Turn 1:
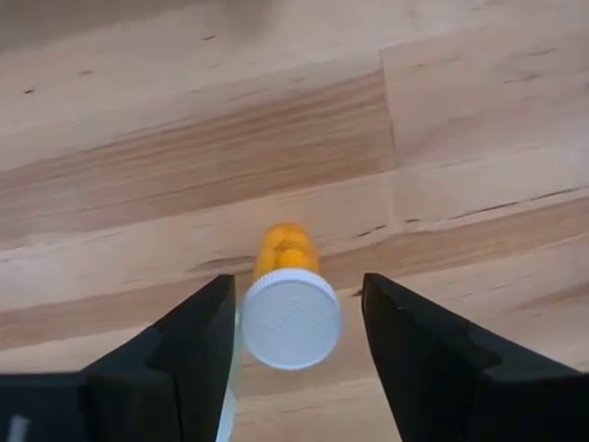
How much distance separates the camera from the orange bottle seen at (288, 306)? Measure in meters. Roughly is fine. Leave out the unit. 0.10
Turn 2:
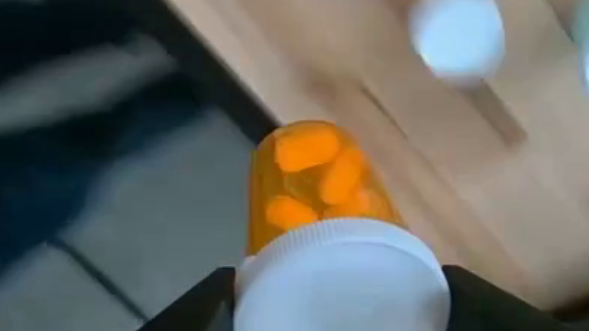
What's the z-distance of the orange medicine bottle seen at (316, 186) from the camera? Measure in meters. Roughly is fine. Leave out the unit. 0.12
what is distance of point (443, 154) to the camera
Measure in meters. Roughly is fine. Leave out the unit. 0.24
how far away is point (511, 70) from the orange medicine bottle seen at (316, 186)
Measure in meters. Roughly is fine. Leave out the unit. 0.14
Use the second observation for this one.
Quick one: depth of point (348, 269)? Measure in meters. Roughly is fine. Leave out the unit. 0.09
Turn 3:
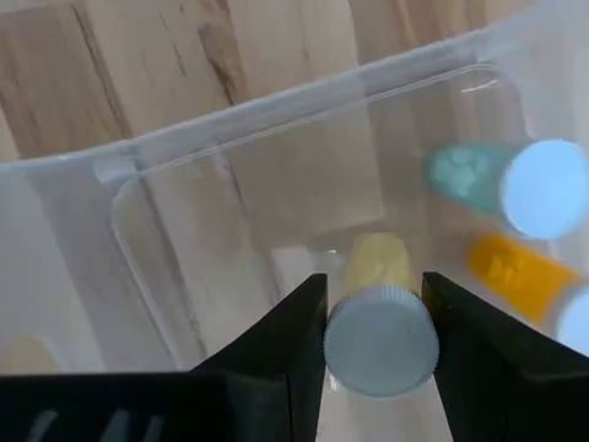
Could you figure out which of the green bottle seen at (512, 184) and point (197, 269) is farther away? point (197, 269)
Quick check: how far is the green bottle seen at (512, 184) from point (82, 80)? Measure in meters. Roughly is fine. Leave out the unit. 0.15
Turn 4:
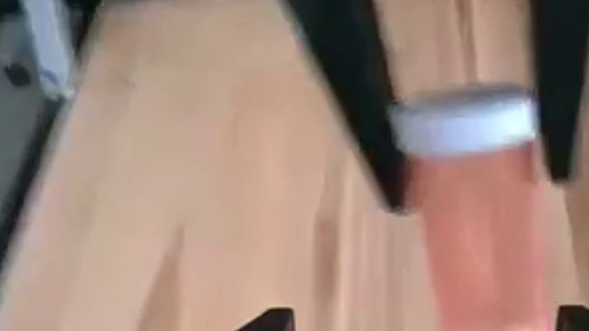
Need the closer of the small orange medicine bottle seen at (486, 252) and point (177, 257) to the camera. small orange medicine bottle seen at (486, 252)
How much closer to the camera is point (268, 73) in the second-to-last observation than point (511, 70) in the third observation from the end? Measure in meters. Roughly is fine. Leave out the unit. 0.06
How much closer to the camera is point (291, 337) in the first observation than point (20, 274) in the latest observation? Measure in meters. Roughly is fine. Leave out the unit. 0.34
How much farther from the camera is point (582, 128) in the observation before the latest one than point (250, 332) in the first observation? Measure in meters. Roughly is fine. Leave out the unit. 0.06
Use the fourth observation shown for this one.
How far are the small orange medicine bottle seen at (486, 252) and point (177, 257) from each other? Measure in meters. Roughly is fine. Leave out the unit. 0.31
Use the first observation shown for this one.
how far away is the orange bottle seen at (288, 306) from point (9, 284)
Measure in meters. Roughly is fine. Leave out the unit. 0.14
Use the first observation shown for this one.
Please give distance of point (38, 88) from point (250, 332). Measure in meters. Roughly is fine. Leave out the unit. 0.13
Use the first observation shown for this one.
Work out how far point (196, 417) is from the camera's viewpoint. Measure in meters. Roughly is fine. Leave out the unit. 0.07
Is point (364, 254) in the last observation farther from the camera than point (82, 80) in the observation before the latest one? yes
